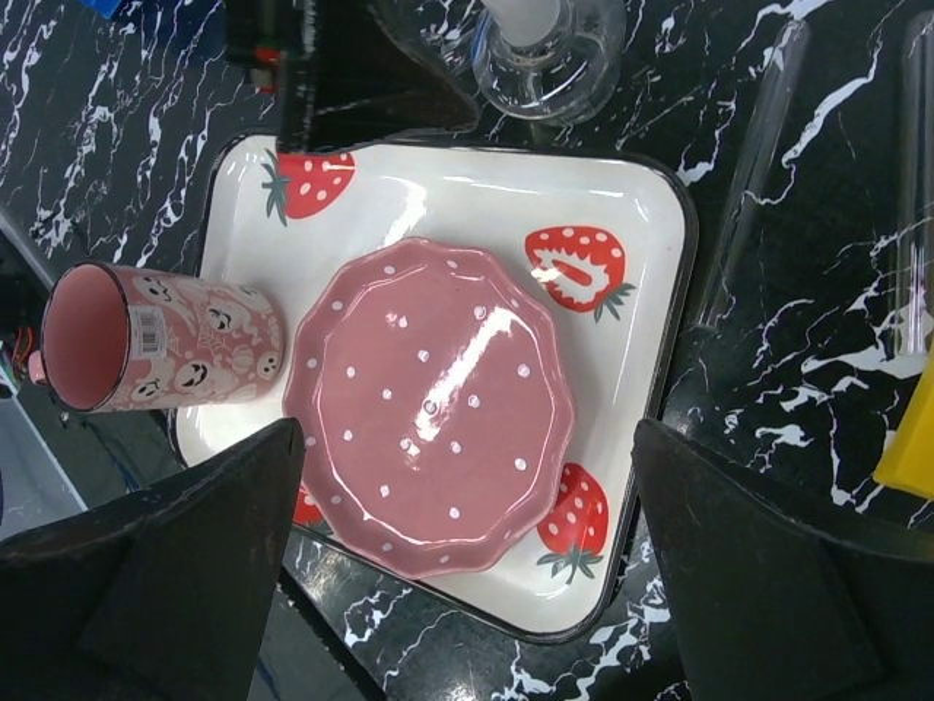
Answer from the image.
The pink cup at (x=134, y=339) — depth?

~11.9 inches.

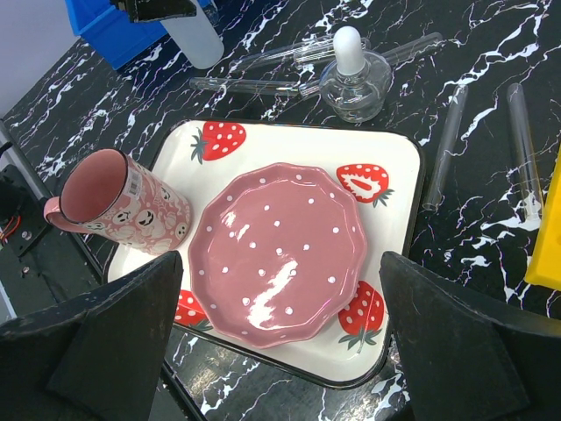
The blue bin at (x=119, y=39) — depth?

~22.5 inches.

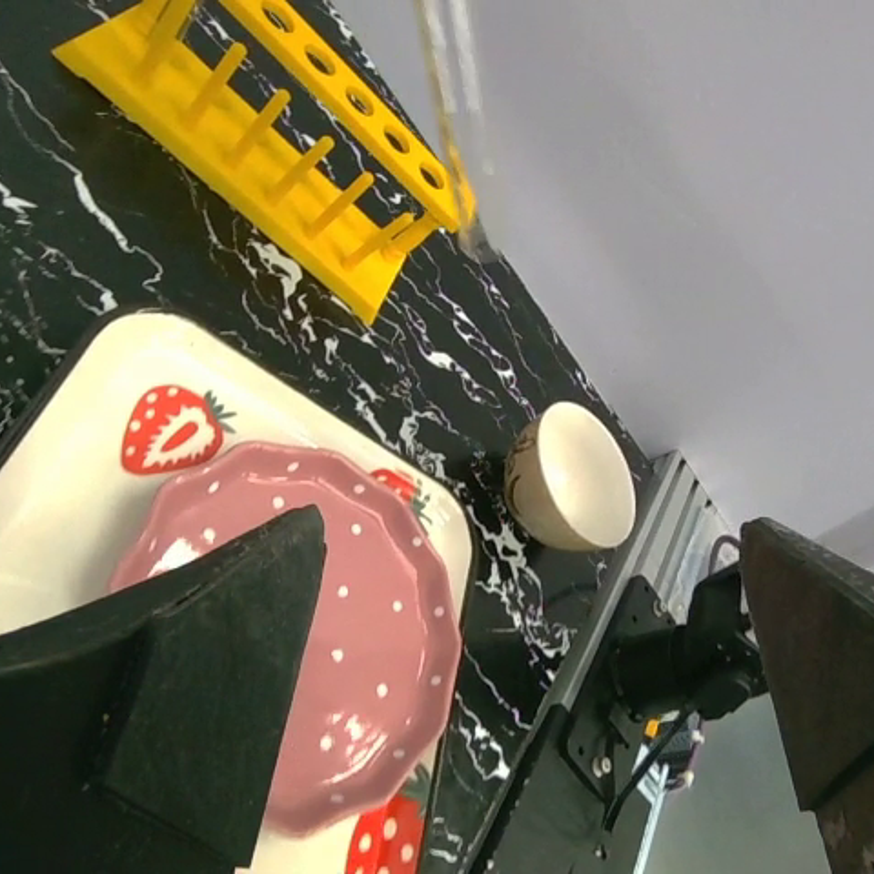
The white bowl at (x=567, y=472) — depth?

~22.2 inches.

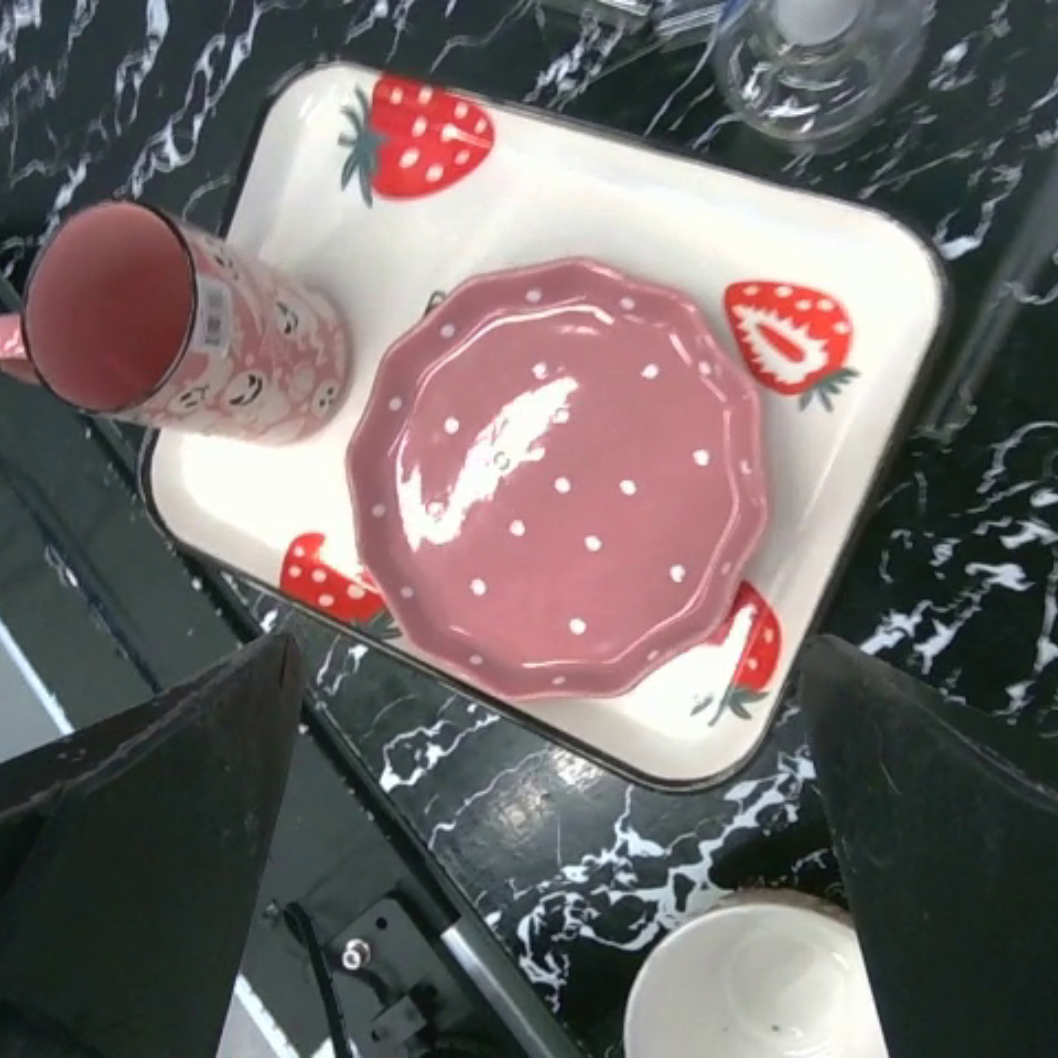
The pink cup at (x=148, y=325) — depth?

~13.2 inches.

